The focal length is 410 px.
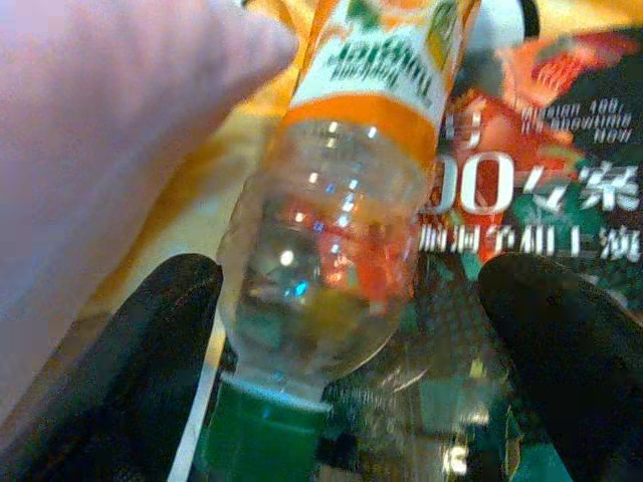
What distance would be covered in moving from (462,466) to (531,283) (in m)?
0.06

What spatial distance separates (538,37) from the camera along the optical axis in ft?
0.50

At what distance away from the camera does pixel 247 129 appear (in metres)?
0.18

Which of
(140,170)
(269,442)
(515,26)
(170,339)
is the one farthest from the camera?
(515,26)

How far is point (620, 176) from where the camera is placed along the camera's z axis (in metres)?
0.12

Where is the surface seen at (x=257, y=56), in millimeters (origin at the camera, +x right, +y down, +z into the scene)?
(-19, -55, 123)

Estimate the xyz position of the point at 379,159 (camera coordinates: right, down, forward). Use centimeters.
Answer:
(1.5, -2.0, 10.4)

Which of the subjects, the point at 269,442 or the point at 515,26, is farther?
the point at 515,26

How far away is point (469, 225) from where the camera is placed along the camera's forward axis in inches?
5.16

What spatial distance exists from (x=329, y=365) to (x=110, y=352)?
0.05 m

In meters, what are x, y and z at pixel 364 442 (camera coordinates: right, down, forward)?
(0.012, 0.058, 0.116)

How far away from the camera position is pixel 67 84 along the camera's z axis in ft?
0.30

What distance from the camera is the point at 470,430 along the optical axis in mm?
107

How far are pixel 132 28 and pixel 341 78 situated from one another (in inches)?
2.11

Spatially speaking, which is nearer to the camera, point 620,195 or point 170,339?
point 170,339

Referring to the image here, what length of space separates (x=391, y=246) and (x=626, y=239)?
6.7 cm

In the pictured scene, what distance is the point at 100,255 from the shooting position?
12.0 centimetres

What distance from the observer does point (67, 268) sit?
4.32 inches

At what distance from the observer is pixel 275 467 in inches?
3.67

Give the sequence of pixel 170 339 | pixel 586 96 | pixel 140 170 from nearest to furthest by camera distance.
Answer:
pixel 170 339, pixel 140 170, pixel 586 96

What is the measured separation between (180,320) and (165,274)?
0.041 ft

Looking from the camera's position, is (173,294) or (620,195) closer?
(173,294)

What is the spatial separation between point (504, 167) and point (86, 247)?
12.9cm
